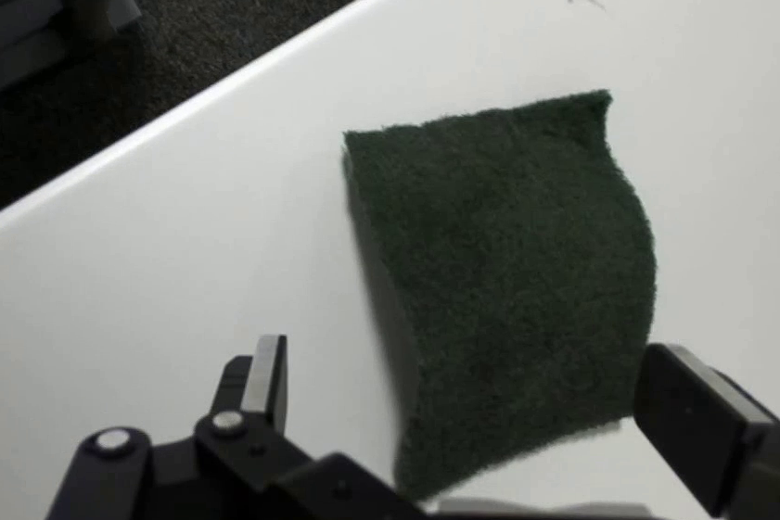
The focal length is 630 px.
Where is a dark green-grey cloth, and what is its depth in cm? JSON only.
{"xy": [502, 208], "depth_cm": 23.0}
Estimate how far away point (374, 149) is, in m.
0.217
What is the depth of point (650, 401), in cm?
15.6
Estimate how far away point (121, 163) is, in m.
0.194
